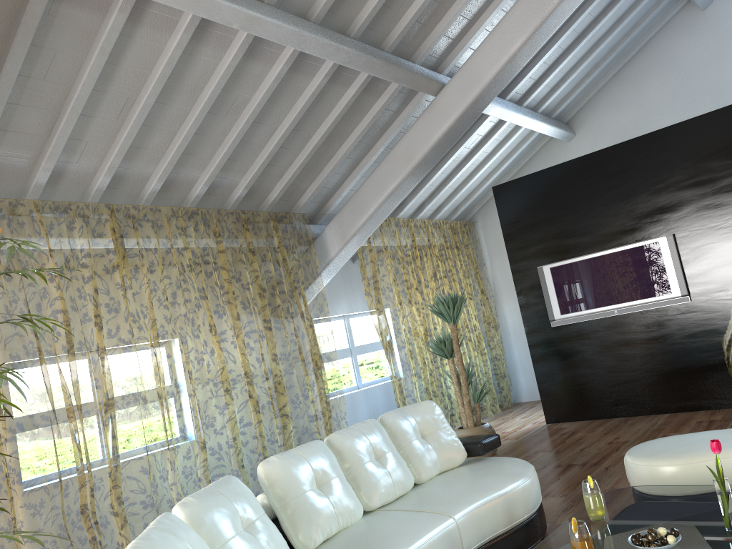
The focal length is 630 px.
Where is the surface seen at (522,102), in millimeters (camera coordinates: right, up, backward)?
(1733, 1898, -7000)

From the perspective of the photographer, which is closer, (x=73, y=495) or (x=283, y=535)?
(x=283, y=535)

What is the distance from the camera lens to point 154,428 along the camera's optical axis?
8898 millimetres

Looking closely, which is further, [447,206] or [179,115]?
[447,206]

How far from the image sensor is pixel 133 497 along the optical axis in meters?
8.61

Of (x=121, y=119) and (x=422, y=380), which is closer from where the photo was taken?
(x=121, y=119)

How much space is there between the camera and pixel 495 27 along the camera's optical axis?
5.13 meters

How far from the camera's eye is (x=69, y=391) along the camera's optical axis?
876 cm

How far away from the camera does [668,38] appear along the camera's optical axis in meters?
7.34

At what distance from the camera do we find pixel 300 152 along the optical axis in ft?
18.3

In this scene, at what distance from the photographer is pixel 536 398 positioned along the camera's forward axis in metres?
8.51

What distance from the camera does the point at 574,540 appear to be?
2156 millimetres

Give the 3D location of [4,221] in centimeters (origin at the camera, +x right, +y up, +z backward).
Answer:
(-509, 75, -893)

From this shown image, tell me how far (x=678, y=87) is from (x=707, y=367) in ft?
11.2

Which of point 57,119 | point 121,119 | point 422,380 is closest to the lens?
point 57,119

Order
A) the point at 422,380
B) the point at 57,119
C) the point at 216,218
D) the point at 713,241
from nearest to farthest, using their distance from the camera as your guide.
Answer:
the point at 57,119, the point at 713,241, the point at 216,218, the point at 422,380

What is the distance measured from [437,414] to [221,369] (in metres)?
10.5

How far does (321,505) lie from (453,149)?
502cm

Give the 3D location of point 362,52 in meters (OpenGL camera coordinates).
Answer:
(-0.03, 1.60, -4.57)

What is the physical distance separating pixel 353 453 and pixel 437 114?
130 inches

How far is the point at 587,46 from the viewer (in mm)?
6875

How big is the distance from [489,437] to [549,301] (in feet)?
9.82

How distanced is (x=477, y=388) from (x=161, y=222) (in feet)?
27.0
